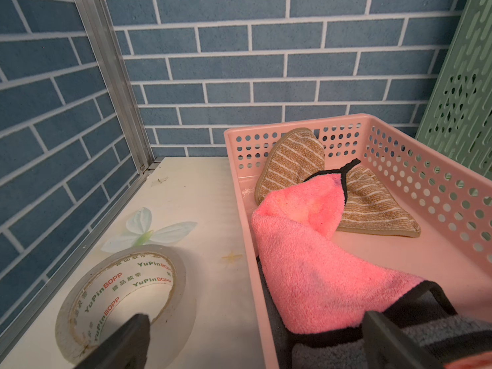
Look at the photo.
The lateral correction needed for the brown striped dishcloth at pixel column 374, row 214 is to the right.
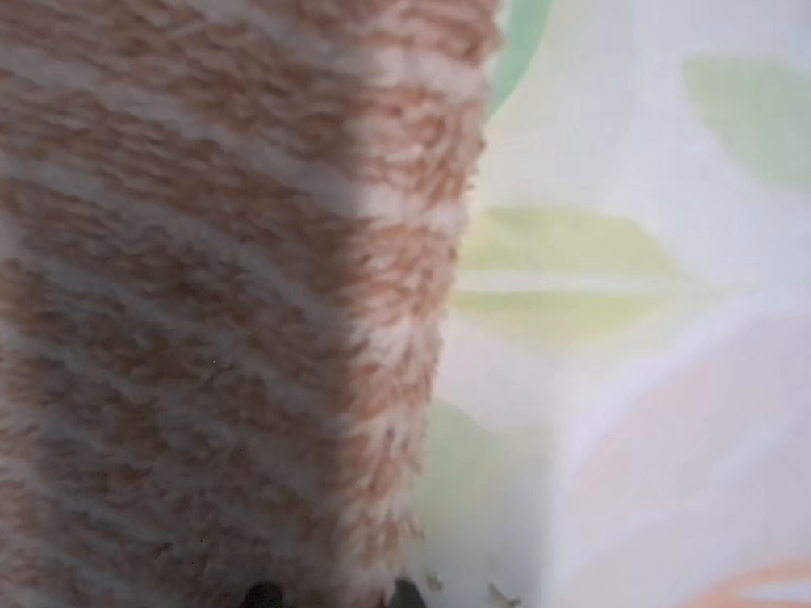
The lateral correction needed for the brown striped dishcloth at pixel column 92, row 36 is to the left.
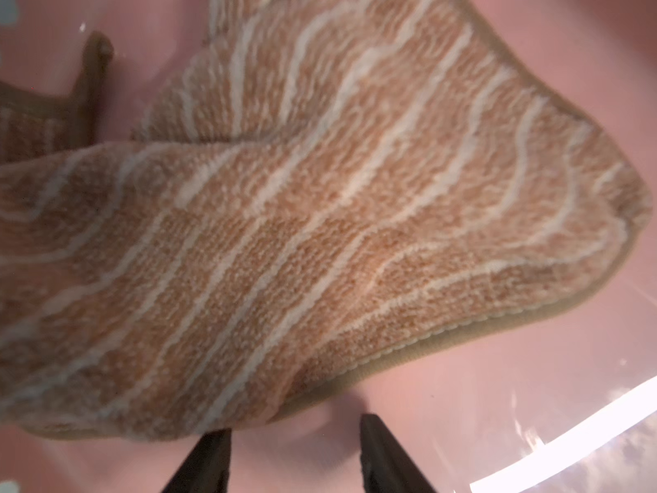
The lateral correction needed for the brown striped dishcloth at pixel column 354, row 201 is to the right.
